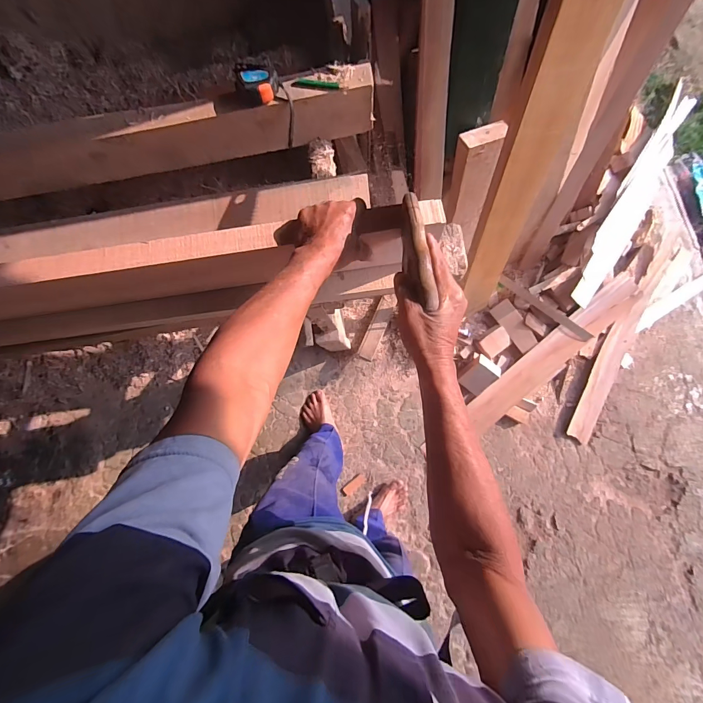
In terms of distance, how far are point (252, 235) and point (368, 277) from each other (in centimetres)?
21.0

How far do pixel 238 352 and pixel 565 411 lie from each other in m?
1.328

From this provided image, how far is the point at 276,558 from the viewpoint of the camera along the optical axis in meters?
0.479

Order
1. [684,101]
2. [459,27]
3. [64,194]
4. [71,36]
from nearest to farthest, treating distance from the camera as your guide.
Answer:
1. [459,27]
2. [71,36]
3. [64,194]
4. [684,101]

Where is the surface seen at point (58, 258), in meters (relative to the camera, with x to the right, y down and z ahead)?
(-0.431, -0.136, 0.530)

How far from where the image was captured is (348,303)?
1.333 metres

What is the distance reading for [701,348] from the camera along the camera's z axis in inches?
51.79

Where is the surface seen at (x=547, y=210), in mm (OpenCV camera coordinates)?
(628, -450, 1155)

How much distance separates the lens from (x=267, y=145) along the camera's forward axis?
80.1cm

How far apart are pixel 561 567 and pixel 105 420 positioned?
5.628 ft

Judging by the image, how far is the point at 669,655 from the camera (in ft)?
3.846

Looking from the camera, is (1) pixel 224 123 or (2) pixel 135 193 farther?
(2) pixel 135 193

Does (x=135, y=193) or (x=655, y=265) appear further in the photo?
(x=655, y=265)

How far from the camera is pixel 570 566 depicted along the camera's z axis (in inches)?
48.71

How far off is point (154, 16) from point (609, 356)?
1647 mm

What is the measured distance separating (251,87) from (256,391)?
2.190 feet

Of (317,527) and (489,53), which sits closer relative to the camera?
(317,527)

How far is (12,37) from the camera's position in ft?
2.551

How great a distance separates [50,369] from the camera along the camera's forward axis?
1.266 m

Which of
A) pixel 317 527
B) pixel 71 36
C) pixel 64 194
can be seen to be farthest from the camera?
pixel 64 194

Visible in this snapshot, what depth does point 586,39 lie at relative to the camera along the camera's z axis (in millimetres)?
626

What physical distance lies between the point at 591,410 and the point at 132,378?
5.515 feet

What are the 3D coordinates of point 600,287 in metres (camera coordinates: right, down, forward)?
(0.861, -0.223, 1.250)
